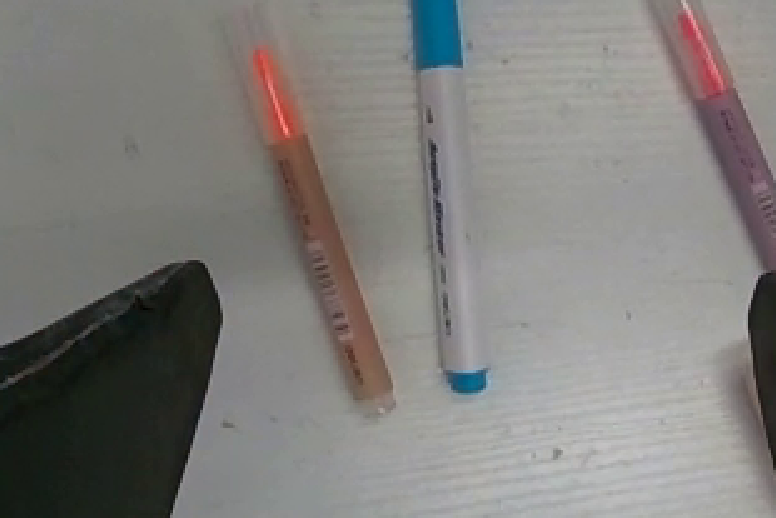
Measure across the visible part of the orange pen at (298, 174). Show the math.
True span ≈ 12.1 cm
Opposite edges: (242, 7), (379, 412)
Apparent span = √((379 - 242)² + (412 - 7)²) = 428 px
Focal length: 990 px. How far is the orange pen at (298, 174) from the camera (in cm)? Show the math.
Depth = focal length · true span / apparent span = 990 · 12.1 / 428 = 28.0 cm
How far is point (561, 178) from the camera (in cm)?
29.1
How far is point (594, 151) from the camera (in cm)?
29.3
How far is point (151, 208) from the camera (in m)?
0.27
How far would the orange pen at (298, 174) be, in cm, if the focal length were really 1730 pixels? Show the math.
Depth = focal length · true span / apparent span = 1730 · 12.1 / 428 = 48.9 cm
